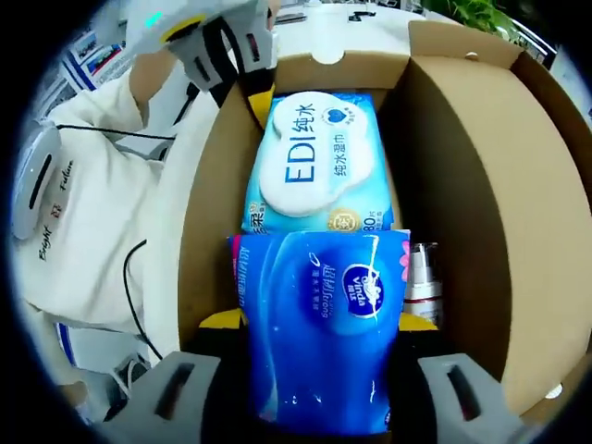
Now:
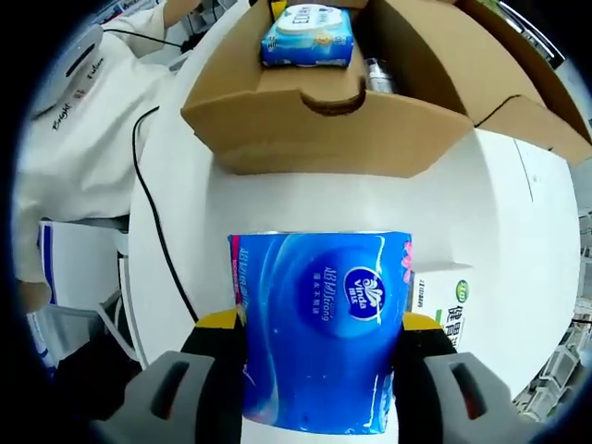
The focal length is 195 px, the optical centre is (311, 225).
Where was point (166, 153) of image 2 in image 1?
[170, 338]
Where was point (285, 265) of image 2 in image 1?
moved
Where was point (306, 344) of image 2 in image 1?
moved
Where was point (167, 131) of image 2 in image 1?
[163, 309]
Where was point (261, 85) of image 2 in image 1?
hidden
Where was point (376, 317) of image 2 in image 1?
moved
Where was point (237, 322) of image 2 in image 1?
on the gripper
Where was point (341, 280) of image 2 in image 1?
moved
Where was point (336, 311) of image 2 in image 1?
moved
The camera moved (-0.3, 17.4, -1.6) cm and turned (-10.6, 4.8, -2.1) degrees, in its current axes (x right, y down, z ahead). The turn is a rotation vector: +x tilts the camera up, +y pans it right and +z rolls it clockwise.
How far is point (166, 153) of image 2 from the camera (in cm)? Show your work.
Match in image 1: (170, 338)
Lens distortion: too large to triangulate
Depth ~ 16.6 cm
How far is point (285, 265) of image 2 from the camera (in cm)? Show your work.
Match in image 1: it moved, so can't triangulate
Depth ~ 7.8 cm
